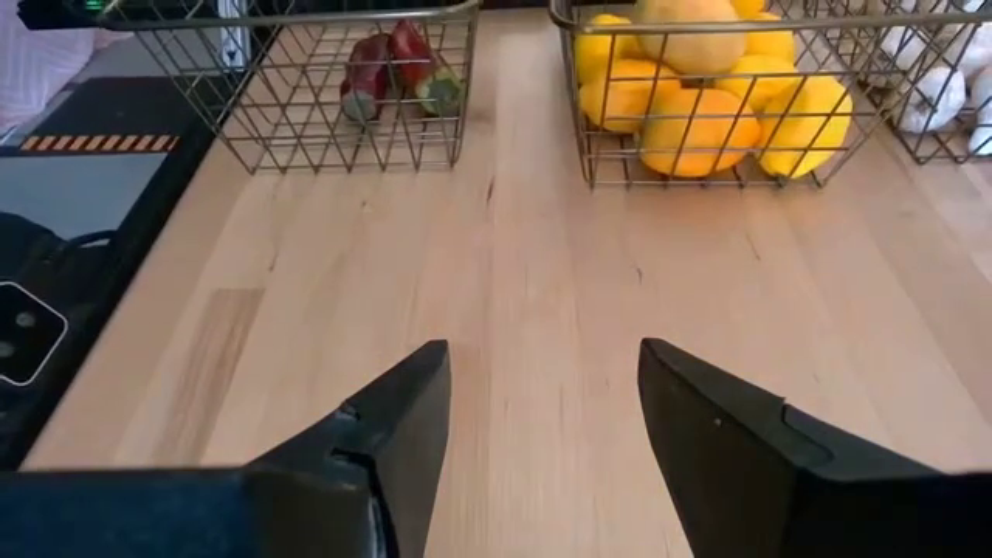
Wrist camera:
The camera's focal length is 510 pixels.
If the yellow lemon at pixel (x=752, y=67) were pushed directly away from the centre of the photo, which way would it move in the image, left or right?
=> Right
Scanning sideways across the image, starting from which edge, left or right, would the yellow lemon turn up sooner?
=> Right
